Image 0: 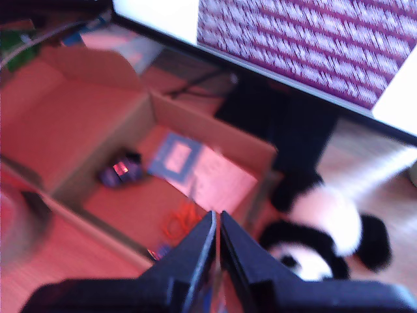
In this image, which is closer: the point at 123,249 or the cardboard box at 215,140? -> The point at 123,249.
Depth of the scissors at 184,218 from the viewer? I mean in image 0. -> 40.1 cm.
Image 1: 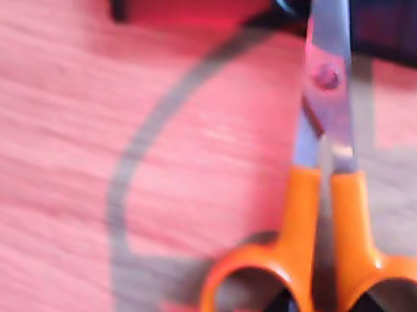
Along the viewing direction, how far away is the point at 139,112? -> 14.3 cm.
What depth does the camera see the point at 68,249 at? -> 15.4 cm.
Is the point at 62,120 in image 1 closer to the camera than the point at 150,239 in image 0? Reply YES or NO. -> YES.
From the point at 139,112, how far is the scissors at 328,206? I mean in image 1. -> 4.6 cm.
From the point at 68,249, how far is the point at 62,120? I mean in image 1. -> 3.0 cm.
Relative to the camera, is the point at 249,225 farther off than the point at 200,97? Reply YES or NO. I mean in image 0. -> NO.
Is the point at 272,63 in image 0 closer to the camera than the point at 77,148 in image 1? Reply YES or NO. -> NO.
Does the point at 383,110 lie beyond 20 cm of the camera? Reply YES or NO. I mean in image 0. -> YES.
